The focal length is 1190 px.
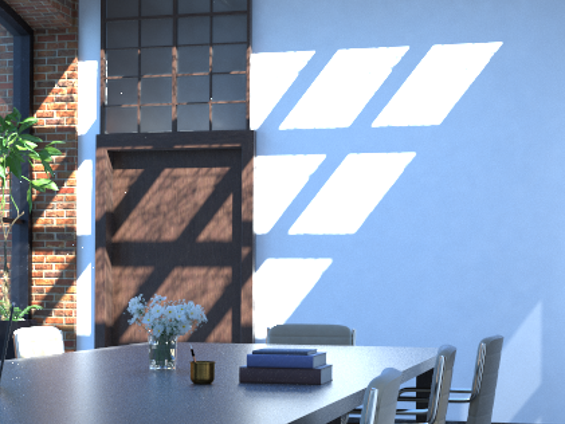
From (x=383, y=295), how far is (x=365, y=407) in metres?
6.60

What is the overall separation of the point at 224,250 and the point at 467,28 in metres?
2.67

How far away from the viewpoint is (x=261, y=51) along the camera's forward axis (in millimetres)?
9942

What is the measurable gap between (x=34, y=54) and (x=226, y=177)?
80.2 inches

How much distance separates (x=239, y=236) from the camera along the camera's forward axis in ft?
32.7

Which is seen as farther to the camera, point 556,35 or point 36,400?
point 556,35

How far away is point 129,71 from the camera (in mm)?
10169

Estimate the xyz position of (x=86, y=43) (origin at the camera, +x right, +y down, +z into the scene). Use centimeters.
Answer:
(-169, -145, 1033)

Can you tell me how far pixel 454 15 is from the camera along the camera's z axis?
31.4 ft

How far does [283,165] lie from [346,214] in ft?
2.19

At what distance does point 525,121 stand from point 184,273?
3.06 meters

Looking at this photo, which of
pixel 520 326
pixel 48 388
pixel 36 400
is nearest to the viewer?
pixel 36 400

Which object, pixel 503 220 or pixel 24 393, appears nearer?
pixel 24 393

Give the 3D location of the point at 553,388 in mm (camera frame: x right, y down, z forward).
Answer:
(2103, 1370, 9195)

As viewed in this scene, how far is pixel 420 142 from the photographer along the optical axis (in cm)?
957

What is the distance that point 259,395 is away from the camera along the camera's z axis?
3.70m

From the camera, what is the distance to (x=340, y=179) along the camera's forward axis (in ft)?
31.9

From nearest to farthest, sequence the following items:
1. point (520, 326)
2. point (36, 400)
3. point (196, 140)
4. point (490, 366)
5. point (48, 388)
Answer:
point (36, 400) < point (48, 388) < point (490, 366) < point (520, 326) < point (196, 140)

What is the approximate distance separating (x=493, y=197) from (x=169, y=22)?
121 inches

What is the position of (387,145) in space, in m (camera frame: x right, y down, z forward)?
(0.84, -0.53, 9.64)

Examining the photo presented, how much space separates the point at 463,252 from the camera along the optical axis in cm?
943

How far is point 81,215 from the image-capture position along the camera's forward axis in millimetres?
10252
